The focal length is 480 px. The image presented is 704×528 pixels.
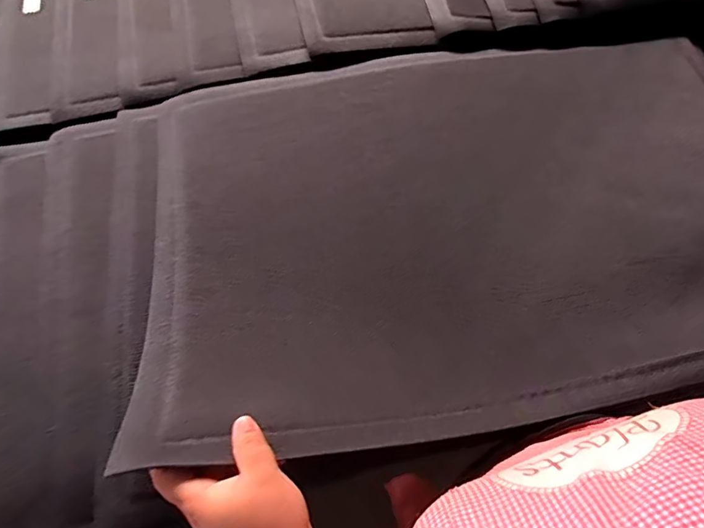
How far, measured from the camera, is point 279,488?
14.16 inches

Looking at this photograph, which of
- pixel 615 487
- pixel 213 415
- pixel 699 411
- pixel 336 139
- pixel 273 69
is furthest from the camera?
pixel 273 69

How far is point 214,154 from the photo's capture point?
0.68m

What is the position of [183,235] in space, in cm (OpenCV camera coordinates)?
(-20.0, -3.4, 61.3)

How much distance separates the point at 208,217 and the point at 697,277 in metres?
0.61

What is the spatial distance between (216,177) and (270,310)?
227mm

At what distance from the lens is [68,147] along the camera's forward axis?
29.45 inches

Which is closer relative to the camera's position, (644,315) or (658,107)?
(644,315)

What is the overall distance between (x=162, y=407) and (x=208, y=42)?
58.9 cm

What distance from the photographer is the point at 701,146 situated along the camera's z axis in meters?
0.65

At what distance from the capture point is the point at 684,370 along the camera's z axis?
468 millimetres

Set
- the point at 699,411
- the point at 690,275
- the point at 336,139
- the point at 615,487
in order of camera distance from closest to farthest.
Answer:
the point at 615,487 → the point at 699,411 → the point at 690,275 → the point at 336,139

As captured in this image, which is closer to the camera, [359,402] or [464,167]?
[359,402]

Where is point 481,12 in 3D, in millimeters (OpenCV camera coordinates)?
(210, -400, 757)

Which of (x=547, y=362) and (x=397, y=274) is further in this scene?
(x=397, y=274)

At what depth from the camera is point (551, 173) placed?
617 mm

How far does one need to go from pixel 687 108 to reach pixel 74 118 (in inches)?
36.38

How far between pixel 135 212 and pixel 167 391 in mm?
298

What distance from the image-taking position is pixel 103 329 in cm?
59.7

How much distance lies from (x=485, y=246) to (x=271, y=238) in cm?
26.3

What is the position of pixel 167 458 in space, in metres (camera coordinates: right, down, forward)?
(-0.137, 0.149, 0.378)

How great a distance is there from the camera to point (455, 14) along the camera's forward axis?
29.99 inches

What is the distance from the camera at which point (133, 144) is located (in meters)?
0.72
